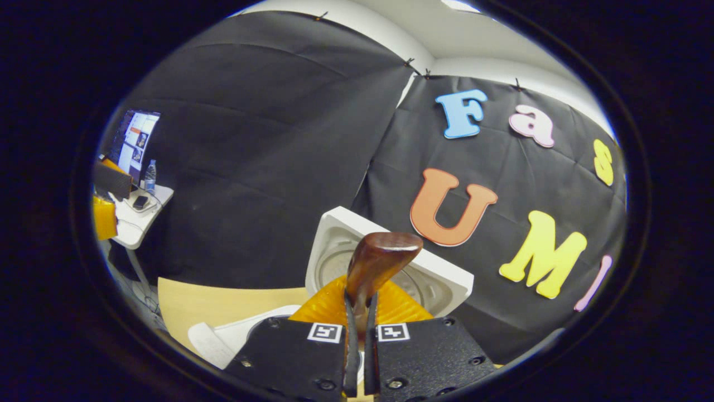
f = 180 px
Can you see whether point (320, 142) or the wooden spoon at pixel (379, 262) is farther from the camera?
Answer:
Point (320, 142).
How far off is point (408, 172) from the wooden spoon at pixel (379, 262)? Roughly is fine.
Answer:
68 cm.
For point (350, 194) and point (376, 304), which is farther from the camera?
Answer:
Point (350, 194).
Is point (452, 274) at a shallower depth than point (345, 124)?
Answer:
Yep.
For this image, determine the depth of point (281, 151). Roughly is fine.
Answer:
80 cm.
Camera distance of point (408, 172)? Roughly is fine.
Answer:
71 cm.
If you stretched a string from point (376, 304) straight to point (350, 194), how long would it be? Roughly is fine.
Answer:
71 cm.
